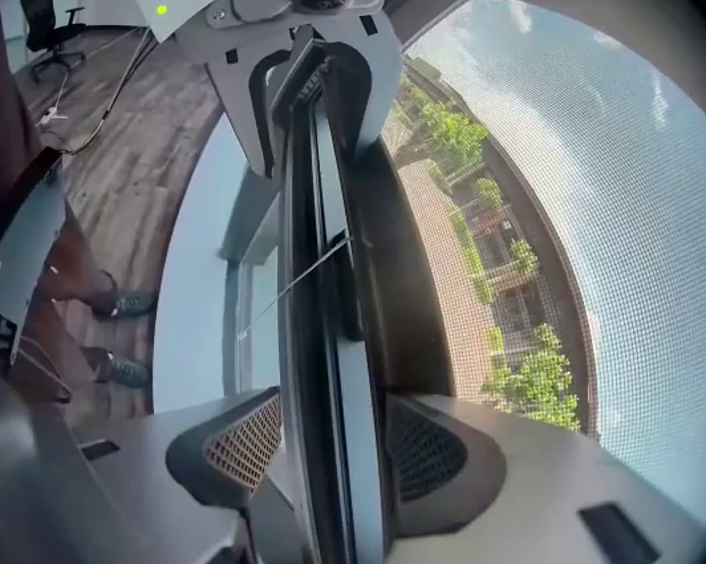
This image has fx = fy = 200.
Tell me the distance from the viewpoint to the point at column 222, row 193. Give it in meters. Leave out the unit.
0.991

As seen in the photo, which lies farther from the camera: the point at column 187, row 280 or the bar @ column 317, row 292?
point at column 187, row 280

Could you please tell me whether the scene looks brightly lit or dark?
The scene looks brightly lit, with daylight coming through the window.

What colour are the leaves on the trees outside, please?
The leaves on the trees are green.

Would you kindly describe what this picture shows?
This wide-angle view shows a grey and black gripper in front of a window, with trees and a building outside on one side and a wooden-looking floor, a person's legs and an office chair on the other.

From the camera's point of view, which is nearer: the point at column 195, row 138 or the point at column 365, row 258?
point at column 365, row 258

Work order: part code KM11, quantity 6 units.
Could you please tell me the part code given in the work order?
The part code given in the work order is KM11.

